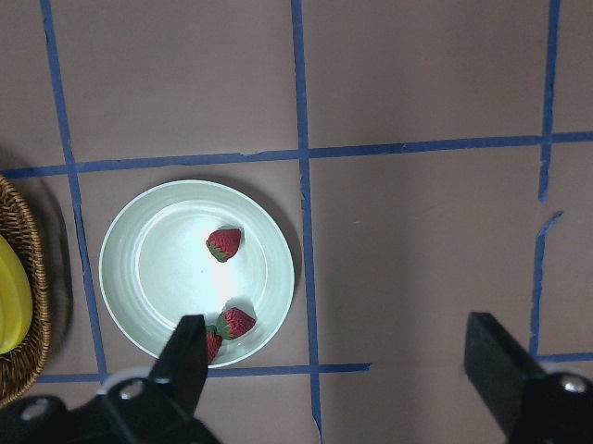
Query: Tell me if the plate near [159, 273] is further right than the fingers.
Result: no
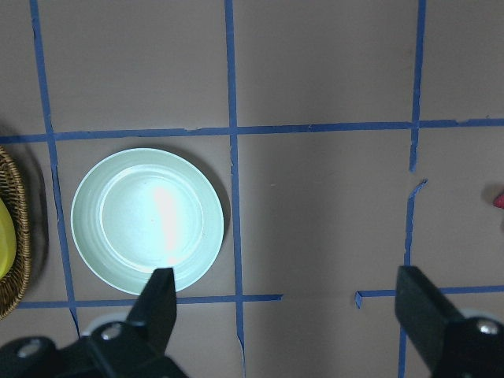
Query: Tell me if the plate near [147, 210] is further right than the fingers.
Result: no
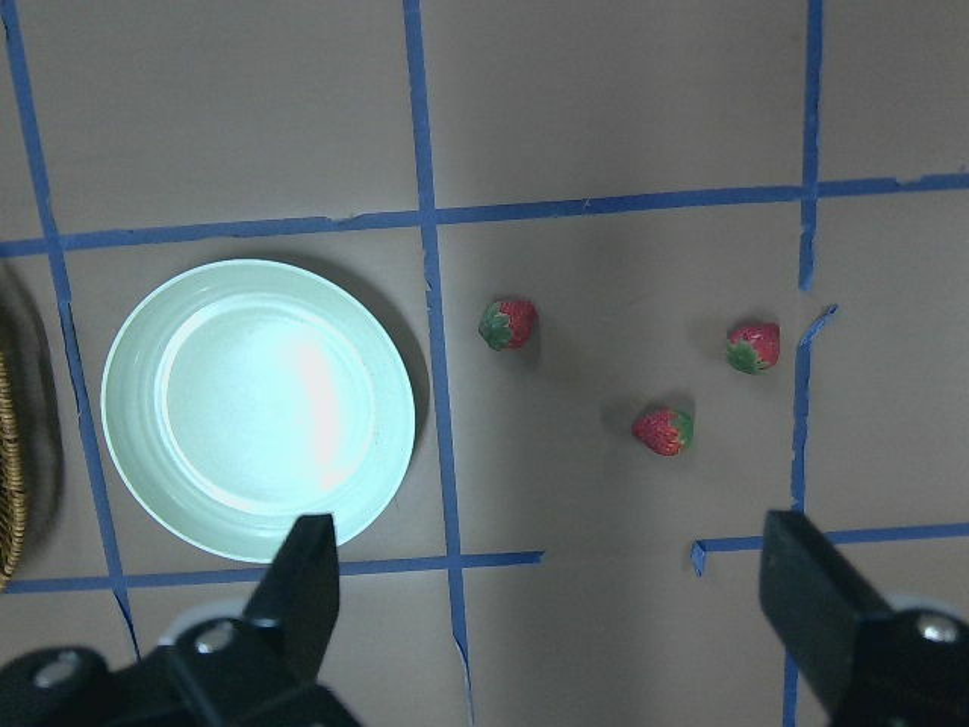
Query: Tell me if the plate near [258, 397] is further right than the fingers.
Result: no
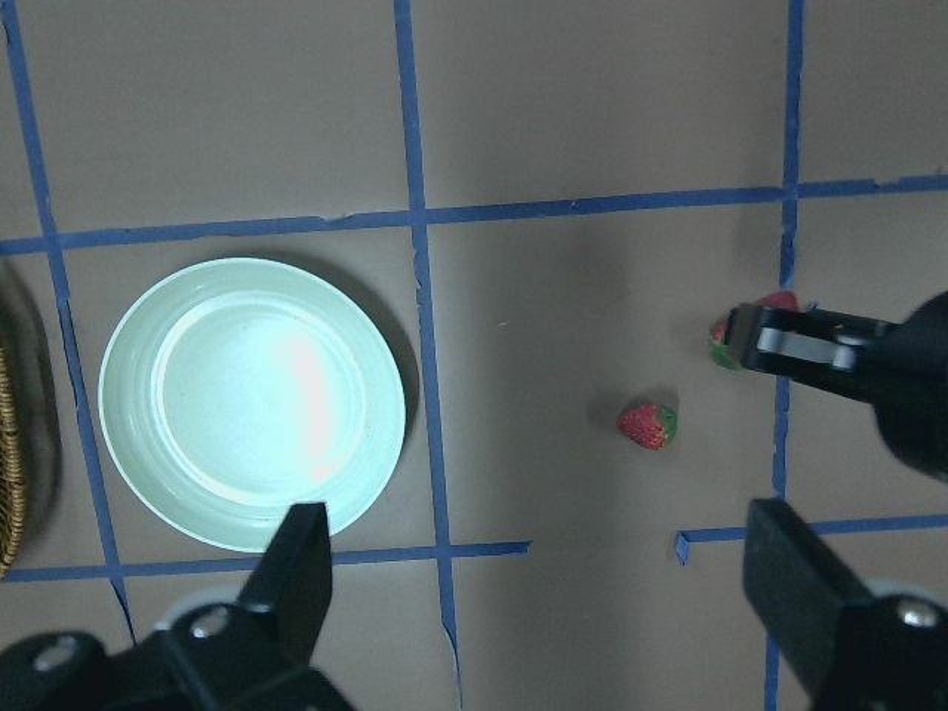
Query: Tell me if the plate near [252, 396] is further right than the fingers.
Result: no
